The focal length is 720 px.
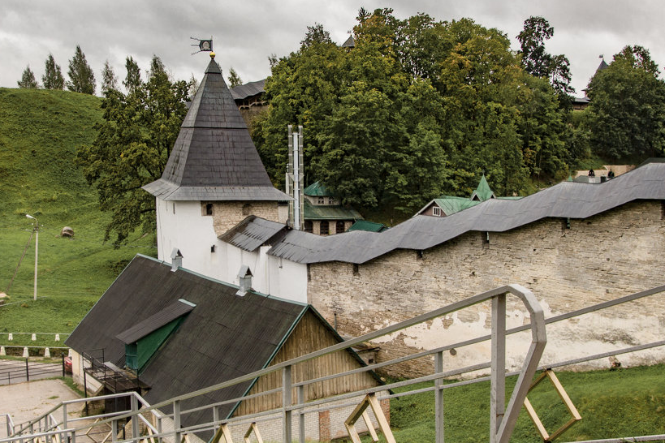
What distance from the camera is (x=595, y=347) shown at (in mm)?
14494

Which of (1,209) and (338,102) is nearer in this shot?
(338,102)

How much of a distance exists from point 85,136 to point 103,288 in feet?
128

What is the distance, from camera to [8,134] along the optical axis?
68958 millimetres

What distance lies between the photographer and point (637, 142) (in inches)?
2382

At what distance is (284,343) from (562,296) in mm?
5851

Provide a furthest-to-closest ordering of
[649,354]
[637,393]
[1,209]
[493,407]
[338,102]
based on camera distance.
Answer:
[1,209] → [338,102] → [649,354] → [637,393] → [493,407]

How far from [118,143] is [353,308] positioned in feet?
65.5

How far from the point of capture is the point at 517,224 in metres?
15.5

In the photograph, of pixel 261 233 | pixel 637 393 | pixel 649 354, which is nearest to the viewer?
pixel 637 393

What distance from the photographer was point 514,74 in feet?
129

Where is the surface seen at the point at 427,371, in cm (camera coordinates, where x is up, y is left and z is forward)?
(-351, -222, 1684)

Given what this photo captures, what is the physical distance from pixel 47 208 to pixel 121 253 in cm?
1732

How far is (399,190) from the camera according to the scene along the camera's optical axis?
120 feet

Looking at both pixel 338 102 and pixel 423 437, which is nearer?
pixel 423 437

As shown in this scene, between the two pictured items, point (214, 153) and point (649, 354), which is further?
point (214, 153)

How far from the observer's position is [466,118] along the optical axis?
39.3 meters

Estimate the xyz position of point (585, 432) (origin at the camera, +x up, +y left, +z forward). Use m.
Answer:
(-3.09, -3.70, 10.62)

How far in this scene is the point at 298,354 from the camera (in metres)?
14.2

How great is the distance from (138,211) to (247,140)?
10672 millimetres

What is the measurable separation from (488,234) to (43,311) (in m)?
23.0

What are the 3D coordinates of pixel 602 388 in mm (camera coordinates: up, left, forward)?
(-2803, -4530, 12182)

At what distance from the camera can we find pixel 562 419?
11401 millimetres
